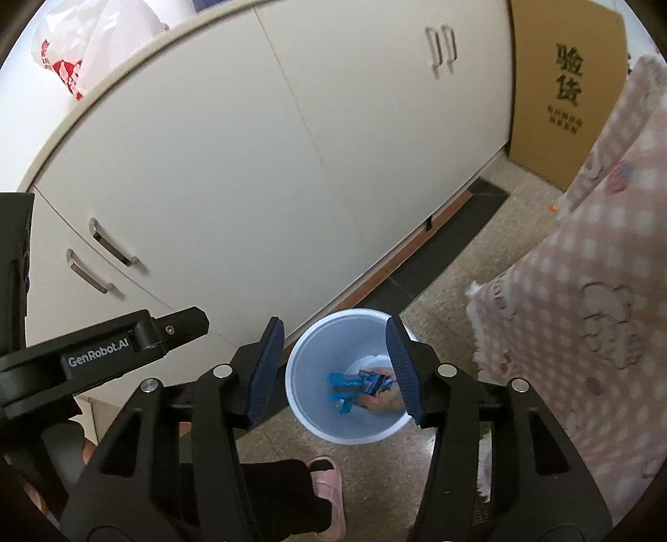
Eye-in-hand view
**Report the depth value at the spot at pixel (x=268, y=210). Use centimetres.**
Roughly 42.8 cm.

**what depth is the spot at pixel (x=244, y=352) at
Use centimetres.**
It's 8.7 cm away.

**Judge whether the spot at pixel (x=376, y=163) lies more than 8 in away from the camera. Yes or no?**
yes

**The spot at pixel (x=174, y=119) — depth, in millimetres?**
Close to 248 mm.

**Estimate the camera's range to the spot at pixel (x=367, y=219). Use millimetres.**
607 mm from the camera.

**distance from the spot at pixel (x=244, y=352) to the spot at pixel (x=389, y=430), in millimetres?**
Just about 359 mm.

